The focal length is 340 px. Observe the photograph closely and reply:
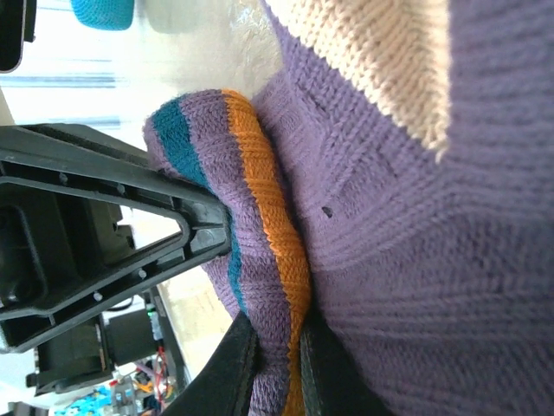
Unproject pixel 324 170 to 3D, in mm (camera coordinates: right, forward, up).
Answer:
(11, 79, 8)

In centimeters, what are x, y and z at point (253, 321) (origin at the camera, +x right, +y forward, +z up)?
(-0.5, 7.6, -2.6)

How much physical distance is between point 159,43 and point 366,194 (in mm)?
208

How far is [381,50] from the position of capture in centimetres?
6.1

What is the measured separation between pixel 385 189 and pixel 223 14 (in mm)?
99

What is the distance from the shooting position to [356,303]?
0.257 ft

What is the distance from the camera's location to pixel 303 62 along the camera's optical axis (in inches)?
2.95

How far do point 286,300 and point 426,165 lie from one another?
4.1 centimetres

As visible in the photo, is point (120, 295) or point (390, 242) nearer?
point (390, 242)

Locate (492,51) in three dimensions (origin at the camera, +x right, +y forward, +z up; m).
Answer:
(0.030, 0.047, 0.022)

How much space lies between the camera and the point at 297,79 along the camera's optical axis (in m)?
0.078

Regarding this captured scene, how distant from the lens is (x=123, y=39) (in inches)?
14.80

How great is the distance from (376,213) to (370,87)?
0.080ft

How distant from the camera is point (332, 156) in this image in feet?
0.246

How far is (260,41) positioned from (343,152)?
5.4cm

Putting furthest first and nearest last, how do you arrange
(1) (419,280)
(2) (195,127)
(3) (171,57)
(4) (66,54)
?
1. (4) (66,54)
2. (3) (171,57)
3. (2) (195,127)
4. (1) (419,280)

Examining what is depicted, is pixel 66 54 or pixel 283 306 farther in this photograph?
pixel 66 54

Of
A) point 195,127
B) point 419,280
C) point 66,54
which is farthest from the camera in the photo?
point 66,54

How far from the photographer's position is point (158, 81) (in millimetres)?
247

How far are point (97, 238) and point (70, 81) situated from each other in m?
0.577

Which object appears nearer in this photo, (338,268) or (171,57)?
(338,268)

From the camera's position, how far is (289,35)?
0.249ft

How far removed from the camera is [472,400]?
0.191 feet
